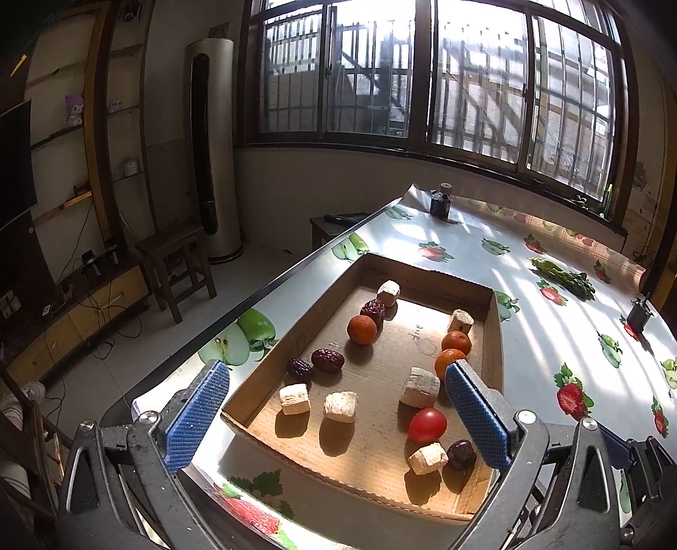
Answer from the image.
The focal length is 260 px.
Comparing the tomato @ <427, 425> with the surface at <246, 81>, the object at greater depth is the surface at <246, 81>.
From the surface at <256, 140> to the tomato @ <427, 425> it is 7.1 ft.
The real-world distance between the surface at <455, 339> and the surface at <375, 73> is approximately 5.3 ft.
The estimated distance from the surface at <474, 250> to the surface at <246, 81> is 6.5 ft.
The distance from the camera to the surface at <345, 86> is 4.3 ft.
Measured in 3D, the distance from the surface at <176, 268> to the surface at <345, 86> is 5.6 ft.
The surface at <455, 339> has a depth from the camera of 0.8 ft.
